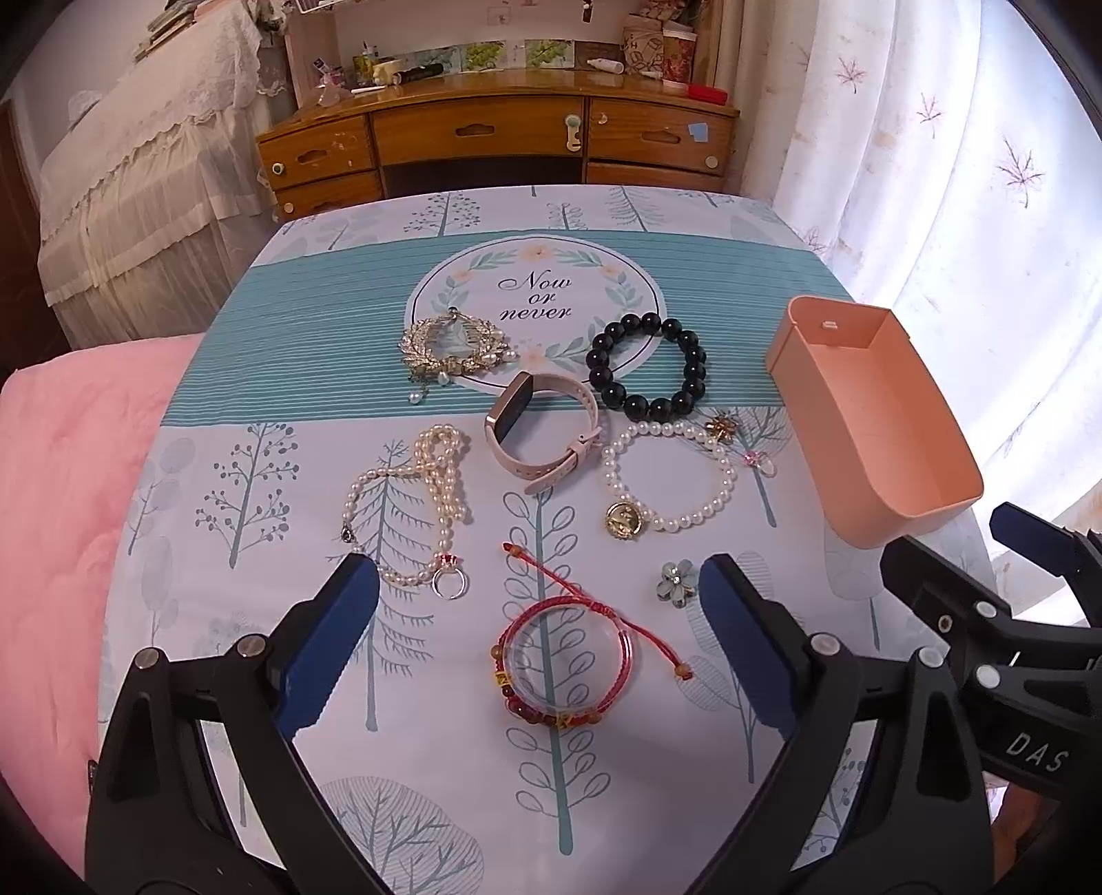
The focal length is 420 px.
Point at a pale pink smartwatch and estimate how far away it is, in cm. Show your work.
Position in the image: (510, 405)
Endpoints: (509, 386), (578, 464)
Size in the image = √((578 - 509)² + (464 - 386)²) = 104 px
Actual size ≈ 5.9 cm
Distance from the camera = focal length · actual size / size in the image = 420 · 5.9 / 104 = 23.8 cm
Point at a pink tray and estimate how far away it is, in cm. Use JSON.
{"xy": [881, 439], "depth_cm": 23.9}
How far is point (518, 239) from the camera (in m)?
0.38
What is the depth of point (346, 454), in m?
0.24
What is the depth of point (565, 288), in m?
0.33
